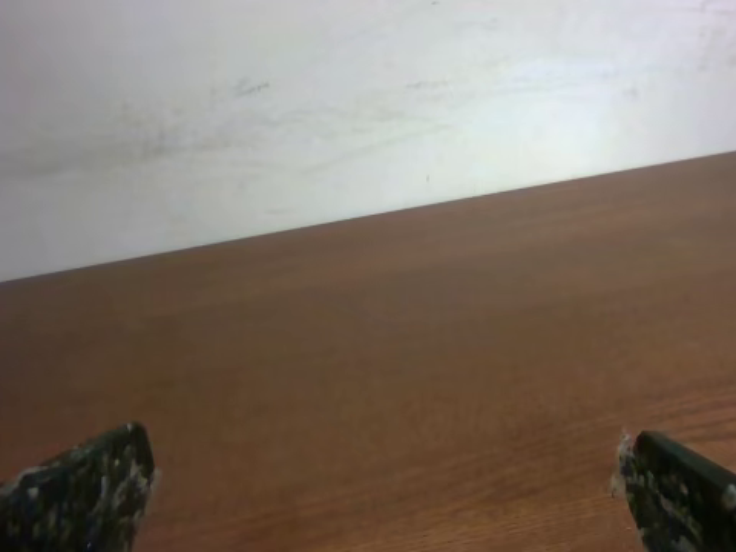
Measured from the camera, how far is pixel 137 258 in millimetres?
631

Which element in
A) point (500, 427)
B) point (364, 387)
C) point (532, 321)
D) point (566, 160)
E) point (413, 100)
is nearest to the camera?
point (500, 427)

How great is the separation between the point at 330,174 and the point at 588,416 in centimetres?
41.5

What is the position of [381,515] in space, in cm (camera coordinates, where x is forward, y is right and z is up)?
(27.1, 0.7, -13.1)

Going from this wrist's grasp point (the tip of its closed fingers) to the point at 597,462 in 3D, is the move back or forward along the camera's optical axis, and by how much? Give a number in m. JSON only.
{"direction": "forward", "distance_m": 0.180}

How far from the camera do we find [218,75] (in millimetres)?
546

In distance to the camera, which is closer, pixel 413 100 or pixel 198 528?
pixel 198 528

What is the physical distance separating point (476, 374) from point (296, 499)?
147mm

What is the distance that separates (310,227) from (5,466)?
380mm

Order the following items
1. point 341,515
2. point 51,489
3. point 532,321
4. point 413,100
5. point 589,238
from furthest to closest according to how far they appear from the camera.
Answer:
point 413,100
point 589,238
point 532,321
point 341,515
point 51,489

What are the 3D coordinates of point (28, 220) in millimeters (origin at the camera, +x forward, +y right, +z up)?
(602, -395, 65)

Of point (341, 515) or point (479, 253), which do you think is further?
point (479, 253)

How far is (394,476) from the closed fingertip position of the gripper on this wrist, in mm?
214

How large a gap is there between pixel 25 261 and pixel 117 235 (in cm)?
11.6

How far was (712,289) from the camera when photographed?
1.294ft

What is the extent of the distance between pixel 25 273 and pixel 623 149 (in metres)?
0.772

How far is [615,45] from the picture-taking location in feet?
1.851

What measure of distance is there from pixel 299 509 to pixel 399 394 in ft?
0.335

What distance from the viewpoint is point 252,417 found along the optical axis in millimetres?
355

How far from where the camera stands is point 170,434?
13.93 inches

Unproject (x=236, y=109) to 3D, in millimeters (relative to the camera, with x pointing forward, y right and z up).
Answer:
(564, -145, 185)

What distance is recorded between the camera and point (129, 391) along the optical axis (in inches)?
15.87

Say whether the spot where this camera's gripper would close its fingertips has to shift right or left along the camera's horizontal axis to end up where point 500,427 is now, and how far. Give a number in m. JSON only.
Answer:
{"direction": "right", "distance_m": 0.079}

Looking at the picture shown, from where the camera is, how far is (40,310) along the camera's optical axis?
0.548 metres

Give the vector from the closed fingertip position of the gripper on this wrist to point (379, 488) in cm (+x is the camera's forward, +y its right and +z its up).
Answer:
(19.2, 0.2, -8.9)

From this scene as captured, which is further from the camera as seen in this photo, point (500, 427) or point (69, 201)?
point (69, 201)

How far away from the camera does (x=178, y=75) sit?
0.541m
